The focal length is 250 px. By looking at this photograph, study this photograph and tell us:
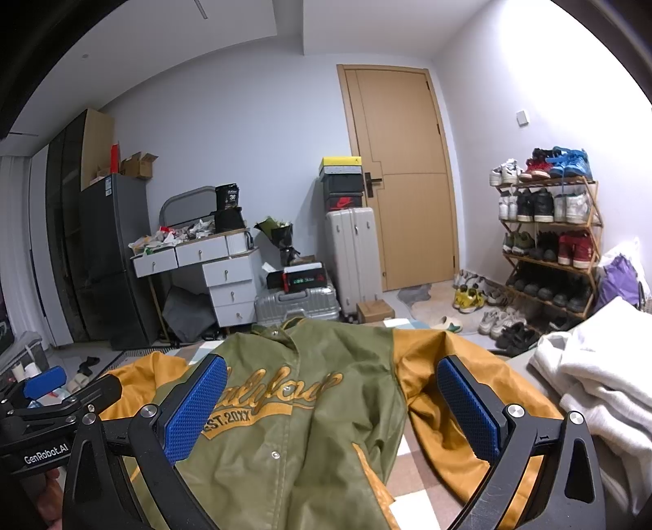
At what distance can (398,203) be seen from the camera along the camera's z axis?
1.87 m

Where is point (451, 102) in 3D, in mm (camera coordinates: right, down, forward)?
(999, -1533, 1571)

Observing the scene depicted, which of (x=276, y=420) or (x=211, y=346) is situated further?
(x=211, y=346)

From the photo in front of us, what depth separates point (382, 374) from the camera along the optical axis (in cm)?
34.1

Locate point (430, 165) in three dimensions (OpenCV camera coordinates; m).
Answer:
(0.791, -0.958, 1.817)

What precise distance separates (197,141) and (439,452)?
2279 mm

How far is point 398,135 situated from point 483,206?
87.9 cm

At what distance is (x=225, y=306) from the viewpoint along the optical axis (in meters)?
1.48

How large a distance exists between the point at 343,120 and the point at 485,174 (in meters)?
1.16

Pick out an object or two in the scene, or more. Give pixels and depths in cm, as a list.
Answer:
- checked cover (412, 449): 25.2 cm

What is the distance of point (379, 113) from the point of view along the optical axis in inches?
66.55

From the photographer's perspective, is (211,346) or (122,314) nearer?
(211,346)

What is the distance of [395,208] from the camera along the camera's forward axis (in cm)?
187.8

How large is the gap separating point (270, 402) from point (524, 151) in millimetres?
1701

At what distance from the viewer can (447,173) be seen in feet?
6.03

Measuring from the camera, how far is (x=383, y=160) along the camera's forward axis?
5.857 feet

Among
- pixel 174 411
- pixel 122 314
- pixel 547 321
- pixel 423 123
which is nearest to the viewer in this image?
pixel 174 411

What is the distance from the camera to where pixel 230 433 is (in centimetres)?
26.2
